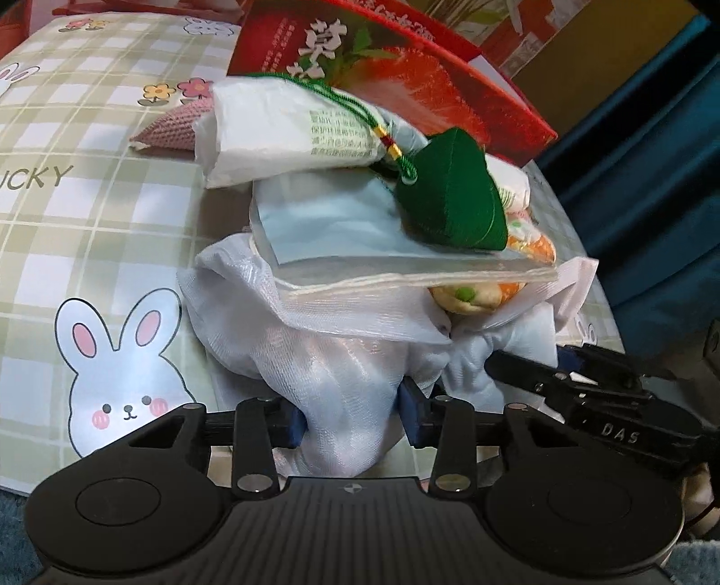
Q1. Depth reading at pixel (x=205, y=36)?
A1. 261 mm.

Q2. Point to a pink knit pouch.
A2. (x=171, y=128)

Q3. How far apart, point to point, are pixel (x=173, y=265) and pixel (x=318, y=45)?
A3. 160 mm.

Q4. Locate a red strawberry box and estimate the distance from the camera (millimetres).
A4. (x=450, y=94), 207 mm

